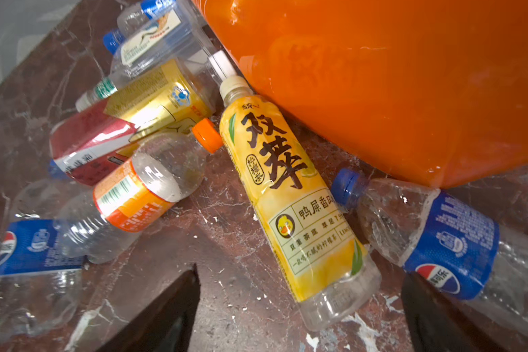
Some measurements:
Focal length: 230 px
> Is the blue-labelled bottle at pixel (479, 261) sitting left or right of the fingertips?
Right, no doubt.
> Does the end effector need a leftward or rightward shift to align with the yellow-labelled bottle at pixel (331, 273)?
Right.
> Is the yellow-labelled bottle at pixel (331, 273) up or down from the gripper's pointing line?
It's down in the gripper's frame.
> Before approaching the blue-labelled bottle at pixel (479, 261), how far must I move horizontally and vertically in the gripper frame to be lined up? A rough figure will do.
You'd move 12 centimeters right and 3 centimeters down.
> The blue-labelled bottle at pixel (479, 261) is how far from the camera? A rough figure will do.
Close to 14 centimeters.
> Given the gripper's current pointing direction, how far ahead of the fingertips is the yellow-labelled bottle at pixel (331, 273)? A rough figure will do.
Approx. 3 centimeters.
